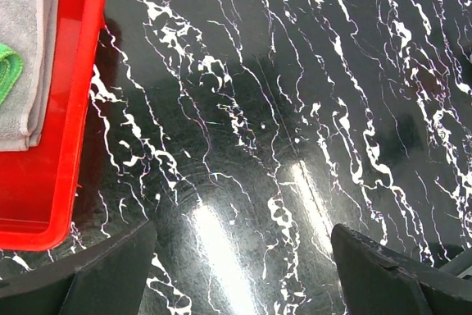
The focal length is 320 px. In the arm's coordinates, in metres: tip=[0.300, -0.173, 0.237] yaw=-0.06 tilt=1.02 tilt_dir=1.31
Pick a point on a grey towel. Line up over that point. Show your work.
Grey towel: pixel (28, 65)
Going straight down, the gripper lands at: (182, 230)
Offset right in the picture ≈ -0.155 m
Offset up in the picture ≈ 0.156 m
Picture right, in the arm's axes = (cos(yaw), sin(yaw)) = (cos(-0.06), sin(-0.06)) = (0.998, -0.060)
Picture up, in the arm's axes = (-sin(yaw), cos(yaw)) = (0.060, 0.998)
Move = offset right × picture right + offset up × picture up = -0.155 × (0.998, -0.060) + 0.156 × (0.060, 0.998) = (-0.145, 0.165) m
Goal = tip + move = (0.300, -0.173) + (-0.145, 0.165) = (0.155, -0.008) m
Length of the move = √((-0.145)² + 0.165²) = 0.220 m
Lined up to begin with (within 0.02 m)? 0.220 ≥ 0.02, so no
